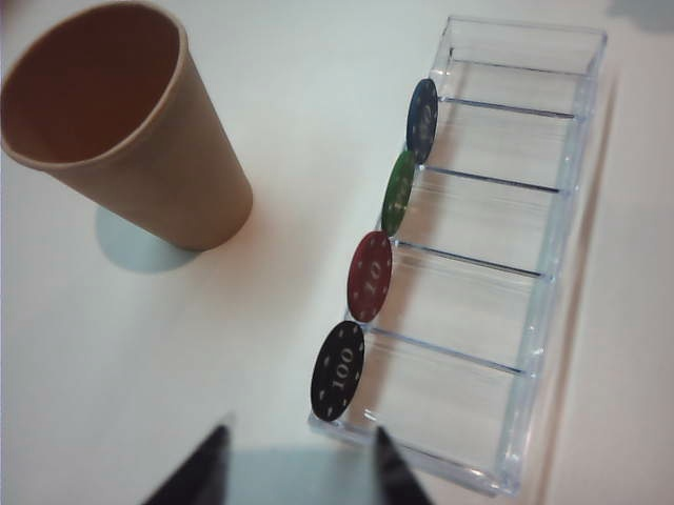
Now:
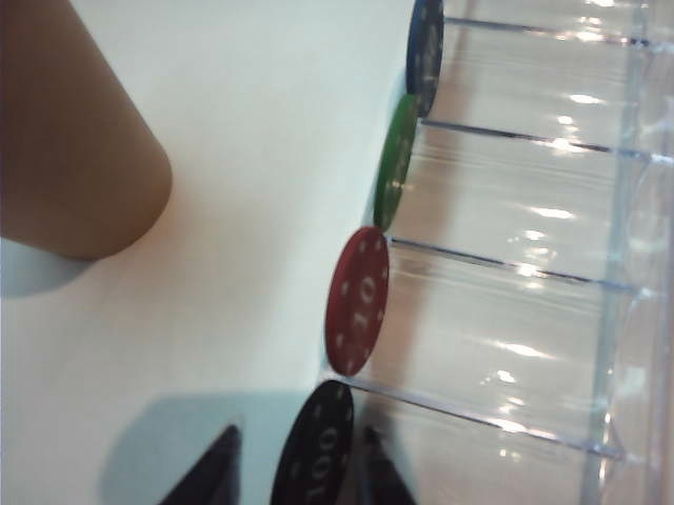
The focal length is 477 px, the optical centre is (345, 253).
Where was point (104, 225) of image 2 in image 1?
[214, 227]
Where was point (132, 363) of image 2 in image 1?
[225, 316]
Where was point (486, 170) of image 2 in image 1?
[462, 199]
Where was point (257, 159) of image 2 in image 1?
[310, 188]
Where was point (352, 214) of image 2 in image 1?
[369, 224]
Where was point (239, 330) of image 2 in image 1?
[294, 298]
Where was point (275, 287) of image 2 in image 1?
[318, 271]
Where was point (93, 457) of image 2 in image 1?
[199, 372]
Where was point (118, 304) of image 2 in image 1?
[217, 279]
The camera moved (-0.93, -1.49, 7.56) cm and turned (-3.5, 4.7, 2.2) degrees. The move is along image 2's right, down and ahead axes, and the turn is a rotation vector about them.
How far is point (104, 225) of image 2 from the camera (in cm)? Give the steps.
Same point in image 1: (214, 227)
Lens distortion: small
With the camera's turn undone = (214, 227) rotated by (3.5, -4.7, -2.2) degrees = (169, 203)
Shift in x = 169 − 104 = 65 px
Pixels from centre = 169 − 345 = -176 px
Depth = (focal length × move right − pixels from centre × move ahead) / shift = (477 × (-0.93) − (-176) × 7.56) / 65 = (-443.61 − (-1330.56)) / 65 = 886.95 / 65 = 13.6 cm
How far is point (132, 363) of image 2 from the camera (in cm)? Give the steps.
Same point in image 1: (225, 316)
Lens distortion: small
With the camera's turn undone = (225, 316) rotated by (3.5, -4.7, -2.2) degrees = (185, 293)
Shift in y = 293 − 363 = -70 px
Pixels from centre = 293 − 253 = 40 px
Depth = (focal length × move down − pixels from centre × move ahead) / shift = (477 × (-1.49) − 40 × 7.56) / (-70) = (-710.73 − 302.4) / (-70) = -1013.13 / (-70) = 14.5 cm
